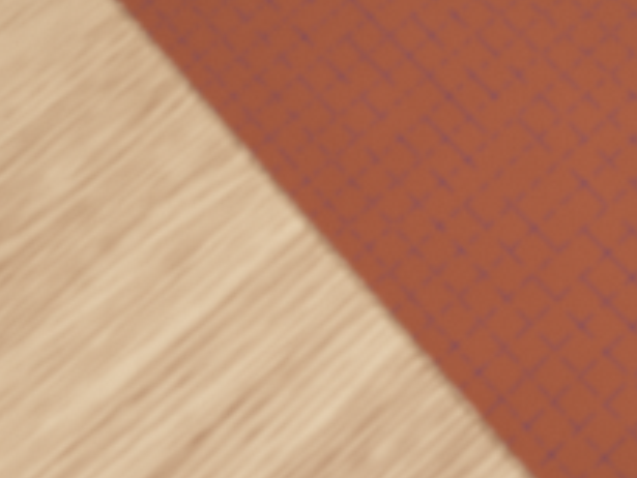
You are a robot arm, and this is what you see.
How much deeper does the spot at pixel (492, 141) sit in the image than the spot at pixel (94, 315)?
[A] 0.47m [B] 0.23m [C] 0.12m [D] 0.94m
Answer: [D]
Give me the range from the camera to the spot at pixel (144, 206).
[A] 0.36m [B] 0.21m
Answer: [A]
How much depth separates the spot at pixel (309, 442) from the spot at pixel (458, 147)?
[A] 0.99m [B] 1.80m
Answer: [A]
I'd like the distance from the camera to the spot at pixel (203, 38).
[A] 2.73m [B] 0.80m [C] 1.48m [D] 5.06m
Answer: [C]
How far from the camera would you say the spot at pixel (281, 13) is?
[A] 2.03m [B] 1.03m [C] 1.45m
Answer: [C]
